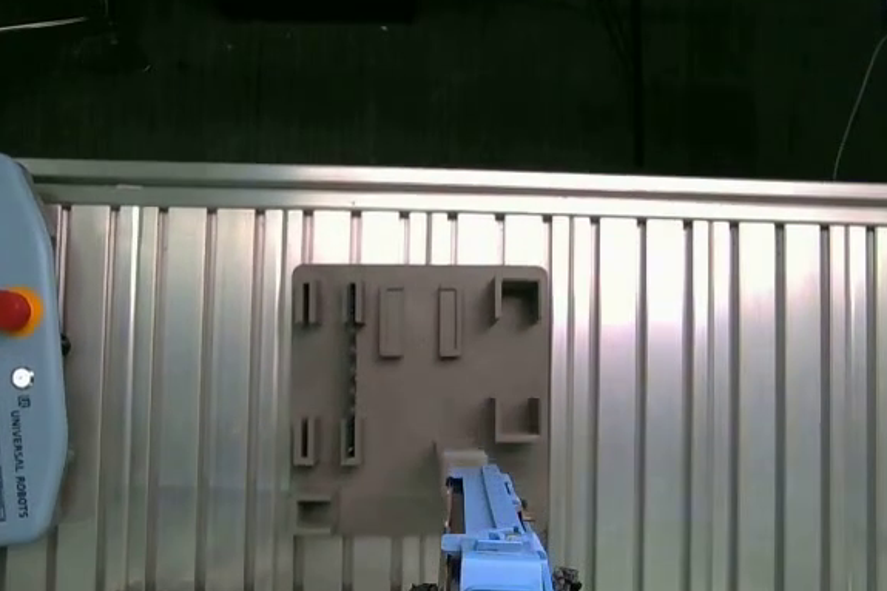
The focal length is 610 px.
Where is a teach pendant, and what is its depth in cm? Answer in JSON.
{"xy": [6, 397], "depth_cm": 45.0}
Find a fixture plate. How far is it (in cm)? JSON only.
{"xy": [420, 397], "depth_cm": 48.9}
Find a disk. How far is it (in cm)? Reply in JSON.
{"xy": [492, 542], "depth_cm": 15.0}
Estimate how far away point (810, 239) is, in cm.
51.5
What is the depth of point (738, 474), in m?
0.507
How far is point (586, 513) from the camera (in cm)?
50.2
